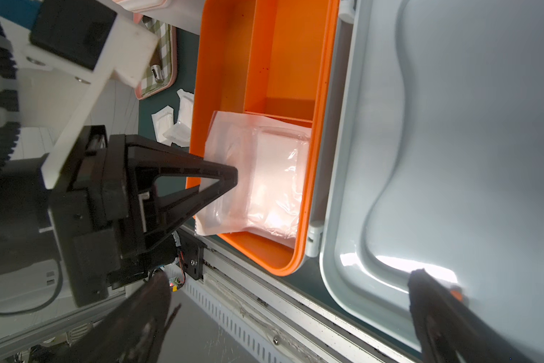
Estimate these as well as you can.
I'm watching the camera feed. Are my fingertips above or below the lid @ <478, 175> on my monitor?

Below.

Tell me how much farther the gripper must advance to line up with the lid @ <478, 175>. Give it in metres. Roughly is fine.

Approx. 0.06 m.

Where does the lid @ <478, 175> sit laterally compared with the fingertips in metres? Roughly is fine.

Right by 0.11 m.

